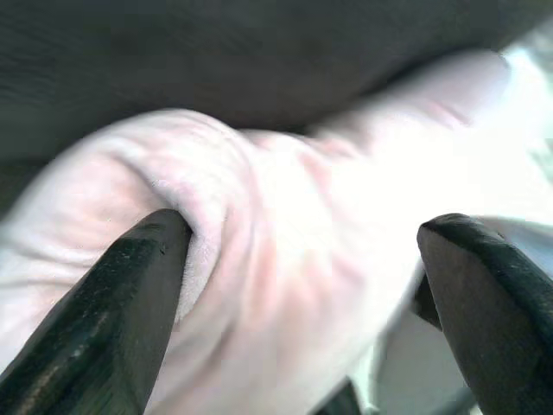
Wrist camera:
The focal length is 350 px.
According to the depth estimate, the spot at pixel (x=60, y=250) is 4 inches from the camera.
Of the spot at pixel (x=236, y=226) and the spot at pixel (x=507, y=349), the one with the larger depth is the spot at pixel (x=236, y=226).
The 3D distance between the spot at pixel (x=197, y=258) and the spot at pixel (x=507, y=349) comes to 3 inches.
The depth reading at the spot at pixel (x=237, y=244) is 4 inches.
